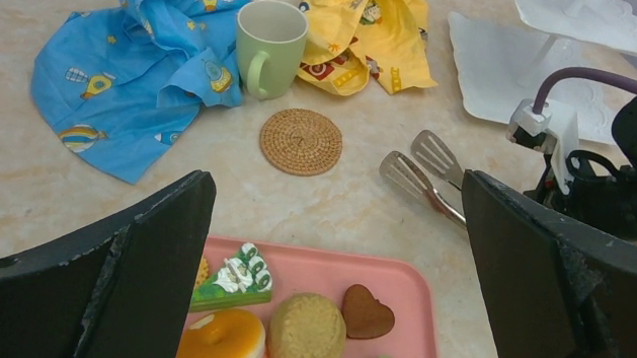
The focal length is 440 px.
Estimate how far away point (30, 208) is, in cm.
40.6
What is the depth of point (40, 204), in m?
0.411
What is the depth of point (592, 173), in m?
0.392
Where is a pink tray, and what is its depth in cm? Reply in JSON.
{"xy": [309, 271], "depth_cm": 41.8}
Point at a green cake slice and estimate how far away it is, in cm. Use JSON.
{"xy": [238, 286], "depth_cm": 36.0}
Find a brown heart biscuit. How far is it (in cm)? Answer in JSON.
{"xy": [369, 316], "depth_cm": 39.1}
